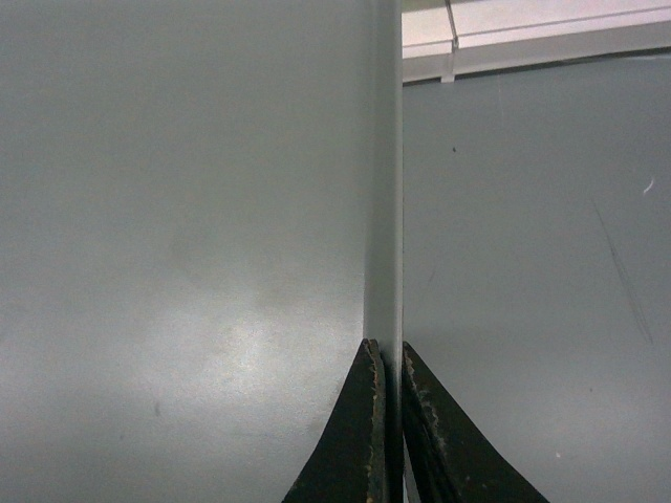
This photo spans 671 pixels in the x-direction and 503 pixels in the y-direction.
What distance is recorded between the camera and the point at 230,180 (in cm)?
13.2

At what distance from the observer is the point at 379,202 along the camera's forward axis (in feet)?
0.40

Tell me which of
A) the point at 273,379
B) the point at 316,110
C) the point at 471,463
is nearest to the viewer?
the point at 471,463

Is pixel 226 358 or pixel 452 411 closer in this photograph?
pixel 452 411

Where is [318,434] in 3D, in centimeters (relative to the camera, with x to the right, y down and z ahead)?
(-0.5, 3.7, 8.8)

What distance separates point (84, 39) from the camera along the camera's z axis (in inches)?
6.31

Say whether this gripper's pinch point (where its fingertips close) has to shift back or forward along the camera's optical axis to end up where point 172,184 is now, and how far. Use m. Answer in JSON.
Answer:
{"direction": "forward", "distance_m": 0.032}

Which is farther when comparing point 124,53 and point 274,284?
point 124,53

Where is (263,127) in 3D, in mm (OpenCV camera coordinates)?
(-26, -43, 137)

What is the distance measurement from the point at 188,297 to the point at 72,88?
0.320 ft

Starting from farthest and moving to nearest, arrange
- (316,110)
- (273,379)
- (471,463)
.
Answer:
(316,110), (273,379), (471,463)

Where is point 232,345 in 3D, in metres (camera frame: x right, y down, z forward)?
(-0.030, 0.023, 0.112)

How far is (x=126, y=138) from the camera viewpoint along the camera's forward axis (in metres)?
0.14

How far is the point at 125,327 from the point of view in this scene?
11.8cm

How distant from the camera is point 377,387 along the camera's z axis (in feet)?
0.26

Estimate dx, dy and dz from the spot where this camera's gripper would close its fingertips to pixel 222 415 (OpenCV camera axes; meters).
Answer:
(-0.040, 0.017, 0.005)

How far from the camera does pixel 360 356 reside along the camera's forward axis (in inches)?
3.47

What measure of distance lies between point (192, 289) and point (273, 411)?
43 mm

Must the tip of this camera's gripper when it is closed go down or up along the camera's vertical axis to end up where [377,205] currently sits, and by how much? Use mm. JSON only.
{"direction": "up", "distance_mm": 39}

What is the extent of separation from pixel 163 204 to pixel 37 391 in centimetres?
6.3

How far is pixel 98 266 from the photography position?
126 millimetres

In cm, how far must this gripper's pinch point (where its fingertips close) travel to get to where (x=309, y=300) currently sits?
2.5

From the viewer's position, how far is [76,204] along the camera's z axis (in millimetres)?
135

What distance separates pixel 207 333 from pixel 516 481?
8.3cm

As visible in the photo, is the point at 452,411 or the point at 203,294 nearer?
the point at 452,411

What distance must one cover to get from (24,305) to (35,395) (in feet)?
0.09
